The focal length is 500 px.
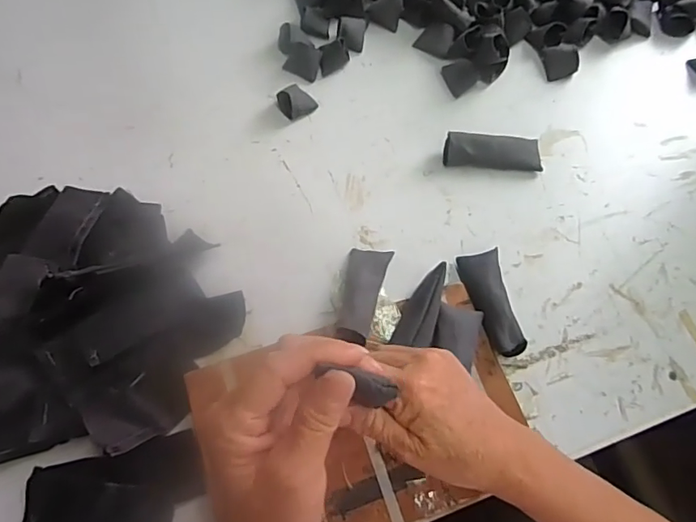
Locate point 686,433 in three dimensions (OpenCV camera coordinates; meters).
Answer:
(0.624, 0.317, 0.916)

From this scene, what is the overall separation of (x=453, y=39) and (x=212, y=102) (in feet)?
0.984

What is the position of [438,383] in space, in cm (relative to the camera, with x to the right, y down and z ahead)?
(5.3, 7.2, 29.0)

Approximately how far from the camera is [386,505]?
40.9 centimetres

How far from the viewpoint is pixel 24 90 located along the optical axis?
1.935ft

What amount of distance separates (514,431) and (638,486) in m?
0.910

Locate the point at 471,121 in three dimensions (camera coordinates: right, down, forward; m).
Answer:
(0.143, -0.161, 0.577)

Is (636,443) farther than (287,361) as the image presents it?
Yes

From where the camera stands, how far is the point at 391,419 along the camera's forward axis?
0.958 feet

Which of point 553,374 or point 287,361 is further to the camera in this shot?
point 553,374

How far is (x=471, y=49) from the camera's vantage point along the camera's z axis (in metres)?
0.591

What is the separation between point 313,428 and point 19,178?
49.3 centimetres

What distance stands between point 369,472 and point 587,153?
0.419 meters

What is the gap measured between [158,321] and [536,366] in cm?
35.4

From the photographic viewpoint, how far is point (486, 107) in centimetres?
58.6

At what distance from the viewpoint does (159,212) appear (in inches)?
20.43

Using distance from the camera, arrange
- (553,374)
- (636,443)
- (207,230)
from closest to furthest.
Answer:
(553,374) < (207,230) < (636,443)

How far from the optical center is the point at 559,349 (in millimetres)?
475

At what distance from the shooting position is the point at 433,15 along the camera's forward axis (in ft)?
1.995

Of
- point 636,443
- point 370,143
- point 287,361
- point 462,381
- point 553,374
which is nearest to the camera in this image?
point 287,361

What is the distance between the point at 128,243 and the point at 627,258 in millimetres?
508

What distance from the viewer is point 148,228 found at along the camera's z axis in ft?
1.663

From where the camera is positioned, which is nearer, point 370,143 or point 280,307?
point 280,307
